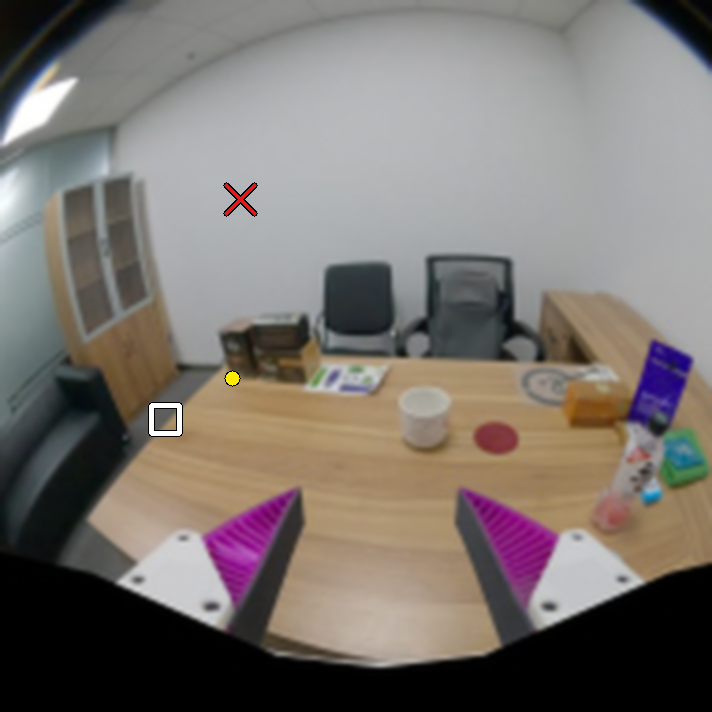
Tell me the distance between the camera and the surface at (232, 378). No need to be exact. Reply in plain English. The camera depth at the surface at (232, 378) is 36 in.
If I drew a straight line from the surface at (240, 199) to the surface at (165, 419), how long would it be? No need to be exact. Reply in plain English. Between the surface at (240, 199) and the surface at (165, 419), the distance is 62 in.
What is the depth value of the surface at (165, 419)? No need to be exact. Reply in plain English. Looking through the camera, the surface at (165, 419) is about 80 in away.
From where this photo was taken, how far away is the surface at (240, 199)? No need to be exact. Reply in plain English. The camera depth at the surface at (240, 199) is 73 in.
